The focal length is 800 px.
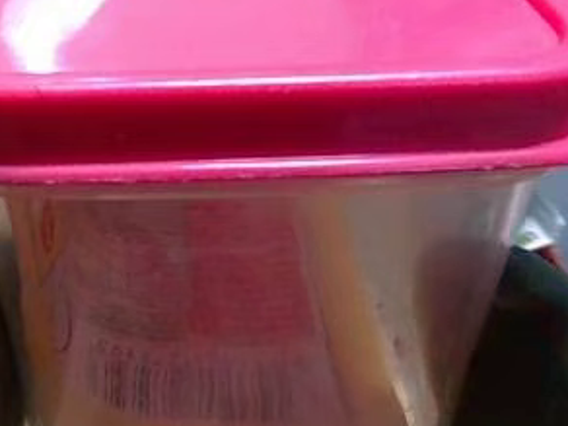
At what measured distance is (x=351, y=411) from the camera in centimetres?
9.2

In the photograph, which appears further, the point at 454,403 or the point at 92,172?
the point at 454,403

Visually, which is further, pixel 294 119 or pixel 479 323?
pixel 479 323

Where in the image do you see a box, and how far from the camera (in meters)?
(257, 174), 0.062 meters

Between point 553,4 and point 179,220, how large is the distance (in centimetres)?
3.9

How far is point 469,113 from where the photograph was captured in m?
0.06

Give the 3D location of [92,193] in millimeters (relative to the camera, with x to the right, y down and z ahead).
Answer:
(-15, -2, 62)

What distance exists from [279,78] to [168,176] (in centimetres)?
1.1

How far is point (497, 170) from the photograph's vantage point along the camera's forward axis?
0.214 ft

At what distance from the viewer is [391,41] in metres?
0.07

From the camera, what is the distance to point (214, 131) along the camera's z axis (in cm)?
6.2

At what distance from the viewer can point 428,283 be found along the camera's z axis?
7.8 cm

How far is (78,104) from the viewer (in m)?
0.06

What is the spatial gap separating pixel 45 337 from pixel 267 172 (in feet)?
0.11

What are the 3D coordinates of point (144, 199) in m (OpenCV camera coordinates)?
(-0.012, -0.001, 0.068)

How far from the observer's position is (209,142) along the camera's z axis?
6.2 cm

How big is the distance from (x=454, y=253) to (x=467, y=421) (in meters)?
0.03
